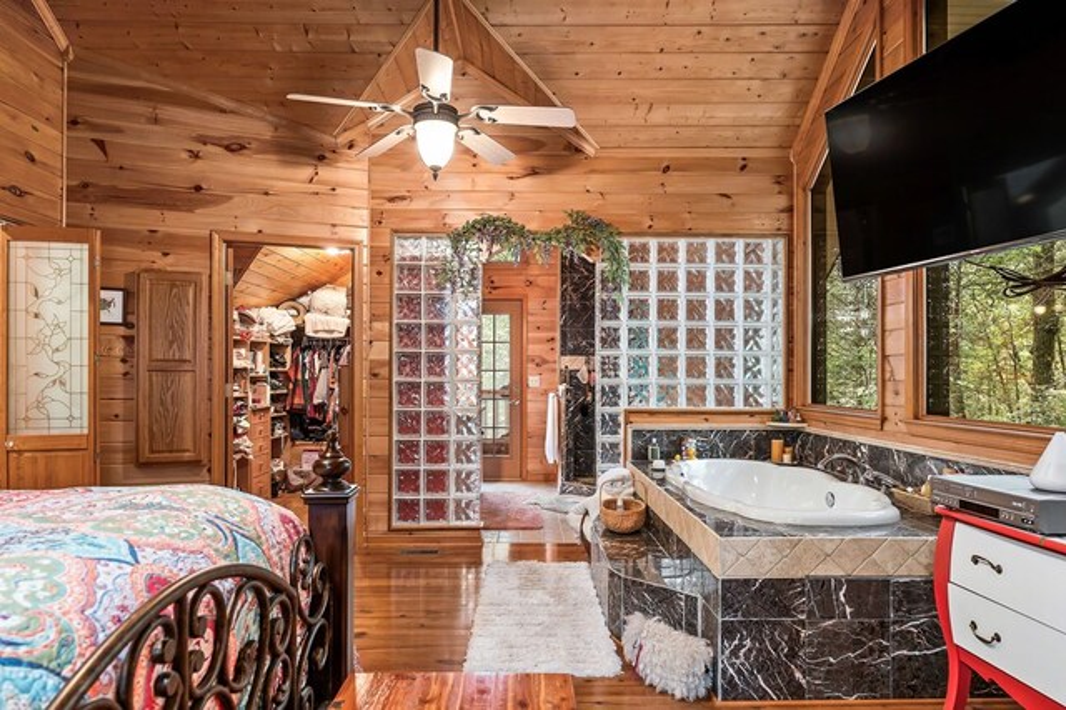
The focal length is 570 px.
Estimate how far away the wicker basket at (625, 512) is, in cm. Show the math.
Endpoints: (599, 512), (647, 512)
Physical size ≈ 26.5 cm
Size in the image = 647 − 599 = 48 px
Distance from the camera = focal length × physical size / size in the image = 570 × 26.5 / 48 = 314.7 cm
